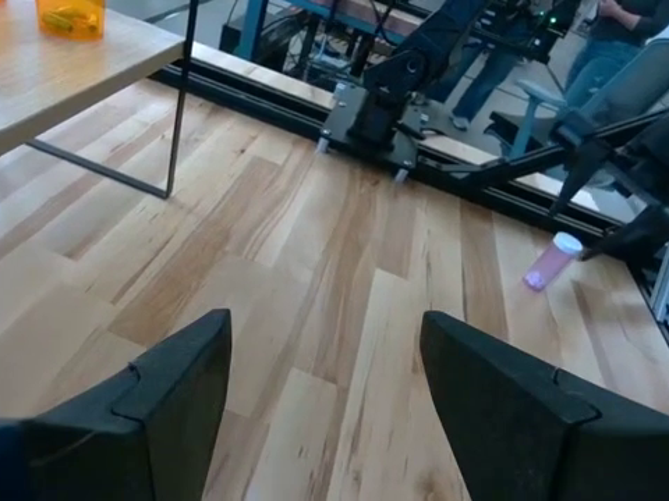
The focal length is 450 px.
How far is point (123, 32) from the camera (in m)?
0.312
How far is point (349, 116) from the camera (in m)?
0.615
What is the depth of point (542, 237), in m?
0.566
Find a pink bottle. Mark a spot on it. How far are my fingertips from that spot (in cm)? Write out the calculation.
Where the fingertips would meet: pixel (336, 333), depth ≈ 11.0 cm
Pink bottle: pixel (565, 248), depth ≈ 44.0 cm
Forward = object depth - fingertip depth = 44.0 - 11.0 = 33.0 cm
Right of the fingertips ≈ 25.6 cm
Down from the fingertips ≈ -2.5 cm
Straight-line distance = sqrt(forward^2 + right^2 + down^2) = sqrt(33.0^2 + 25.6^2 + (-2.5)^2) = 41.8 cm
